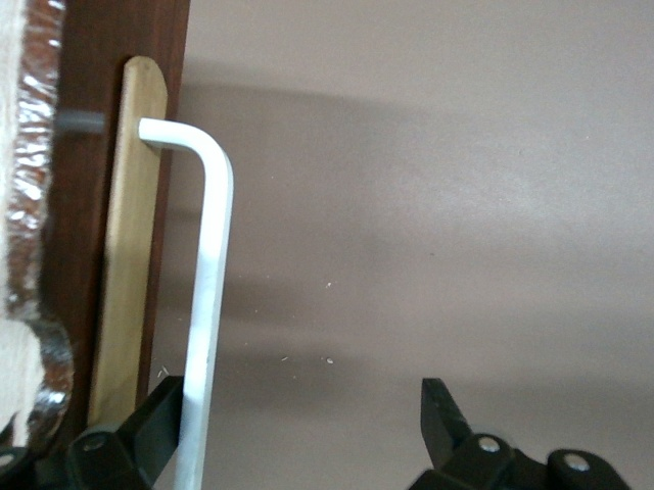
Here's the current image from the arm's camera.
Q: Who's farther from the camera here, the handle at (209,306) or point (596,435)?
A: point (596,435)
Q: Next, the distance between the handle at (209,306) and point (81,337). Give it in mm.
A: 40 millimetres
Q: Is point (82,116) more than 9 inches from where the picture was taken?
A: no
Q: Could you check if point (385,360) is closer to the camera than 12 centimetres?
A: no
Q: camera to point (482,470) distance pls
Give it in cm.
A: 9.4 centimetres
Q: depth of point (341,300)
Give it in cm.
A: 28.4 centimetres
